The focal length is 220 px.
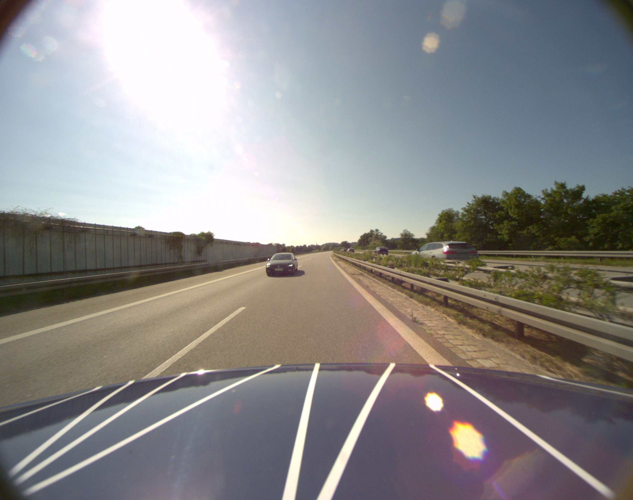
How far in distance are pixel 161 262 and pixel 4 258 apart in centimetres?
764

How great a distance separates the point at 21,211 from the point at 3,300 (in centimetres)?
403

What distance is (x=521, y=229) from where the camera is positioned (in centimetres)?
3865

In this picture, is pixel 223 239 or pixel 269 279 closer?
pixel 269 279

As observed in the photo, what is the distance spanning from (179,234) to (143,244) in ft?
11.9

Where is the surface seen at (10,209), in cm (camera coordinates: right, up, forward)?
(-1107, 154, 800)

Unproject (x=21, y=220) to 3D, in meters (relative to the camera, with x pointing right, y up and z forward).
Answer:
(-10.82, 1.17, 8.13)

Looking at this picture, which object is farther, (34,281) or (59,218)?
(59,218)

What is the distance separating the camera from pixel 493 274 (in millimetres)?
5477

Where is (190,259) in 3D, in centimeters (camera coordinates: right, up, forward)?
(-1073, -61, 1868)

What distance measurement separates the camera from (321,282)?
11.3 m

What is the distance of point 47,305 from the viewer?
7314 millimetres

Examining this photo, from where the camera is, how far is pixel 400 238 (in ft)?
240

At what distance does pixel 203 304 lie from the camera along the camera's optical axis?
7234mm

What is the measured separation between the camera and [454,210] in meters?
71.3

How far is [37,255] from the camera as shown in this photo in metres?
8.52

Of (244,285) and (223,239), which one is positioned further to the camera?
(223,239)

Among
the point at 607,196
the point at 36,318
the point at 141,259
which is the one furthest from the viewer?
the point at 607,196

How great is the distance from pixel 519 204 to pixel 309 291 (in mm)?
47693

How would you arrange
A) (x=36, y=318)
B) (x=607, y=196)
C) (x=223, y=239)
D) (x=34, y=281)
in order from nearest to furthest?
1. (x=36, y=318)
2. (x=34, y=281)
3. (x=223, y=239)
4. (x=607, y=196)

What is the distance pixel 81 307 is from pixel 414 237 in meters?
74.5

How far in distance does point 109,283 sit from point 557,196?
5218cm

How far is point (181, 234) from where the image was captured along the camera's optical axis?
17453 mm
